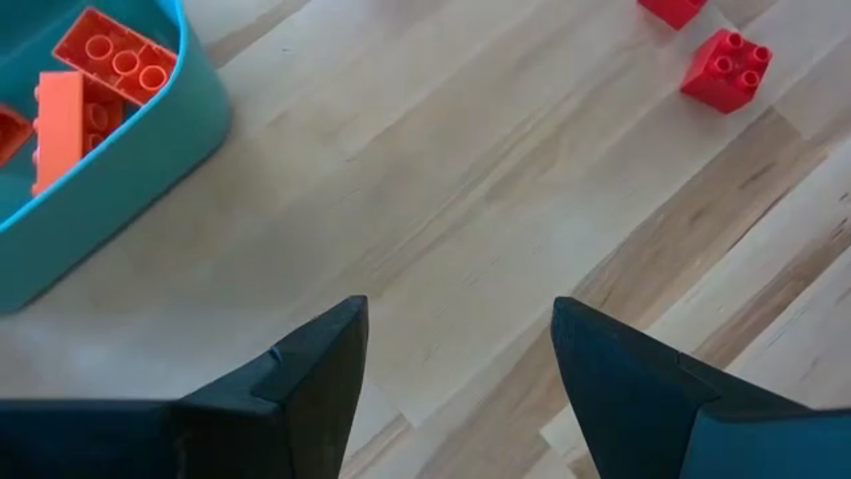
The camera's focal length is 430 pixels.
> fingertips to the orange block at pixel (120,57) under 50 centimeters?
yep
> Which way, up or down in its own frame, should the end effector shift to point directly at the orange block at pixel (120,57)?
up
